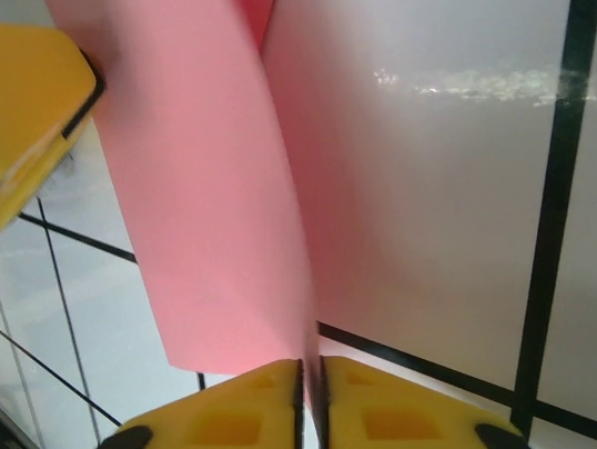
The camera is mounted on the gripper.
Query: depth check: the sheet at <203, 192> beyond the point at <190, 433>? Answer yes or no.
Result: Yes
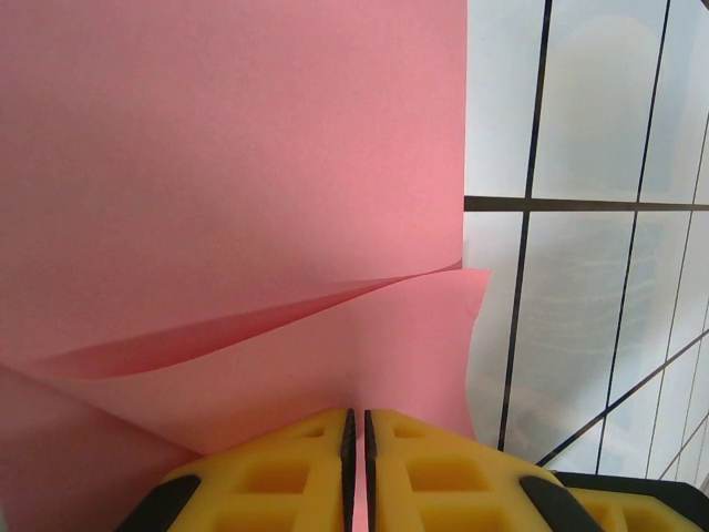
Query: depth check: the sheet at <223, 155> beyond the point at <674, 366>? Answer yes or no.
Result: No
